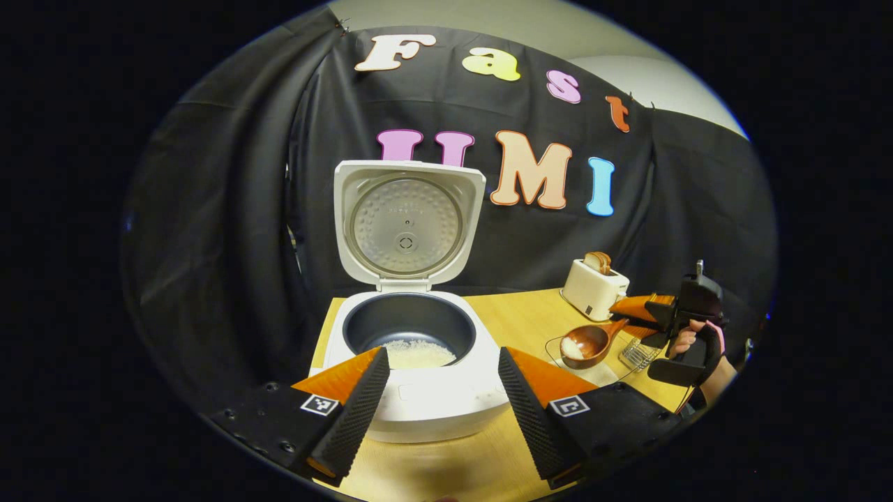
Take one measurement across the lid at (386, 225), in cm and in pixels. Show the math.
Real size: about 22.3 cm
Endpoints: (335, 225), (476, 225)
Apparent size = 476 - 335 = 141 px
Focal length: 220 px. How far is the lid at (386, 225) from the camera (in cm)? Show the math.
Depth = focal length * real size / apparent size = 220 * 22.3 / 141 = 34.8 cm
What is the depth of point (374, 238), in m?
0.343
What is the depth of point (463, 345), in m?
0.327
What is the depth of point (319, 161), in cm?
52.2
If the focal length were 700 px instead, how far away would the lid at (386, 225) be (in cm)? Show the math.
Depth = focal length * real size / apparent size = 700 * 22.3 / 141 = 110.7 cm
